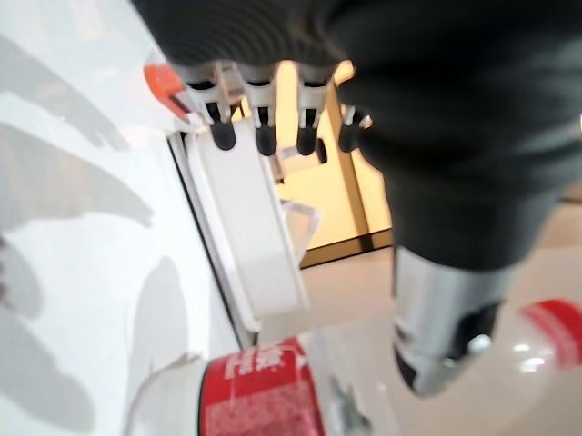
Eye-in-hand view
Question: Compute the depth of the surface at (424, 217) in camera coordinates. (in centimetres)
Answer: I'd estimate 6.5 centimetres.

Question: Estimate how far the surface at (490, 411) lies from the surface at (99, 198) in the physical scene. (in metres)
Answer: The distance is about 0.268 metres.

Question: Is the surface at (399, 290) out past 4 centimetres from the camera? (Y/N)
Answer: Y

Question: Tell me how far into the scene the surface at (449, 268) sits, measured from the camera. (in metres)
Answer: Estimated at 0.069 metres.

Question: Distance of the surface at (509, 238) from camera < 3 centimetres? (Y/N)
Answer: N

